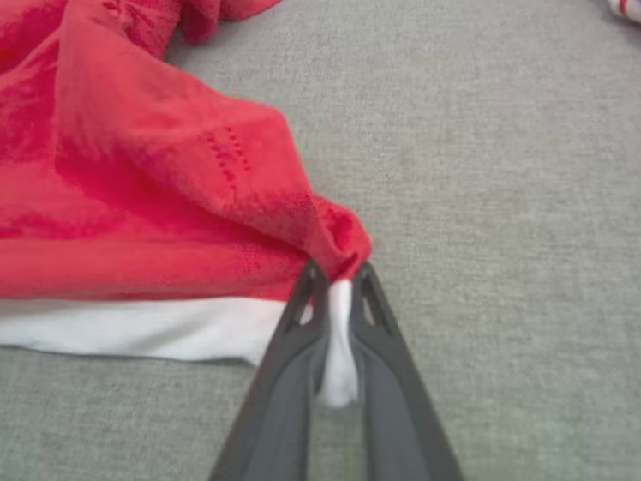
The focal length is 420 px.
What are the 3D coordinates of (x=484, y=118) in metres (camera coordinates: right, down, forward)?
(0.061, -0.046, 0.154)

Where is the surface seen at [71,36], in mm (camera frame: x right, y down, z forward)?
(-78, -64, 134)

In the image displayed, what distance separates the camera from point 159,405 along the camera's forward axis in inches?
4.34

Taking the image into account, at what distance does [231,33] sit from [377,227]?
6.06 inches

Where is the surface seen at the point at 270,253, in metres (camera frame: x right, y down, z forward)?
(-0.014, 0.004, 0.118)

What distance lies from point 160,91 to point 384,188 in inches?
2.91

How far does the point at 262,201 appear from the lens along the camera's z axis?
10.2 centimetres

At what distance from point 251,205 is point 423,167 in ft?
0.224

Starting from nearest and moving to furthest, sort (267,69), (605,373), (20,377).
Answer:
(605,373), (20,377), (267,69)

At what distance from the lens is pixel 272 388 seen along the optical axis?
0.071 metres

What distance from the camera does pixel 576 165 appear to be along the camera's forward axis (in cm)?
13.5

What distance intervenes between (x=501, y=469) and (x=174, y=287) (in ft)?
0.311

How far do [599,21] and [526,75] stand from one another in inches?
2.48

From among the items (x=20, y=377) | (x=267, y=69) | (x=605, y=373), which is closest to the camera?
(x=605, y=373)

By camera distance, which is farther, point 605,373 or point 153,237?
point 153,237

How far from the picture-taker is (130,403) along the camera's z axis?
0.112m

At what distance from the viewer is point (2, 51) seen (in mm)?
214

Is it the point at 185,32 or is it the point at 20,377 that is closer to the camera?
the point at 20,377

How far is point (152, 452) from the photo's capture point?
4.10 inches

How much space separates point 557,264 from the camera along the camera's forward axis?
0.379 feet

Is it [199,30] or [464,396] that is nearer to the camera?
[464,396]

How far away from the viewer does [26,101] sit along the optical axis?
168 mm
